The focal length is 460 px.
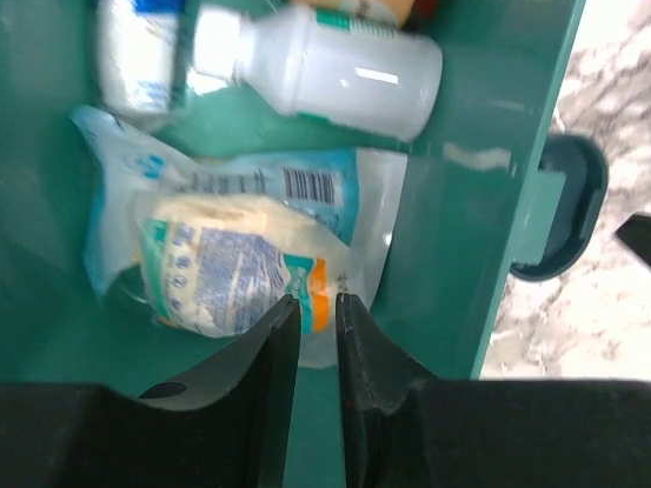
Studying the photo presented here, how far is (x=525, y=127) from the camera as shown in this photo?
125mm

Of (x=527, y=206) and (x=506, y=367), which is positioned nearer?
(x=527, y=206)

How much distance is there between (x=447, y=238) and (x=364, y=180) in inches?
2.83

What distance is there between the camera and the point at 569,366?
0.30 meters

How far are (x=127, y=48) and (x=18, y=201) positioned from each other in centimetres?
7.4

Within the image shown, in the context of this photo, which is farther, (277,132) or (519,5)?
(277,132)

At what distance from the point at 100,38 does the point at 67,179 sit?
0.190 ft

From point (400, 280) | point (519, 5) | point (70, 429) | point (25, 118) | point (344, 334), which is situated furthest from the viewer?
point (400, 280)

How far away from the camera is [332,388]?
0.673 feet

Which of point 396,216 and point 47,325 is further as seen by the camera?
point 396,216

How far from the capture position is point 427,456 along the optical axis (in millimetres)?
30

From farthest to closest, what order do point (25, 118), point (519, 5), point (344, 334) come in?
point (25, 118) → point (519, 5) → point (344, 334)

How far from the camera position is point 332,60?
0.18 m

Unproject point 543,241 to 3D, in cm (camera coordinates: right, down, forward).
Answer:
(6.2, -0.1, 12.8)

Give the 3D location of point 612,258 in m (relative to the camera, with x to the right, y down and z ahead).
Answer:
(0.176, 0.009, 0.275)

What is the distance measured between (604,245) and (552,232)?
0.507 ft

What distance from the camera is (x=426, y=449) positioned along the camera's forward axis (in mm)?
31

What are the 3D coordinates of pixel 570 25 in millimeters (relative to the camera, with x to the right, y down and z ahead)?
(60, -54, 111)

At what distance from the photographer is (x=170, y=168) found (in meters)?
0.20

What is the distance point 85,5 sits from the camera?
0.18 m

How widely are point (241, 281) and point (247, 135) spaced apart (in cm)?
7.7

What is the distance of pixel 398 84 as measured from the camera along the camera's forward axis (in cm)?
18.8

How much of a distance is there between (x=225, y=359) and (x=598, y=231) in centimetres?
25.7
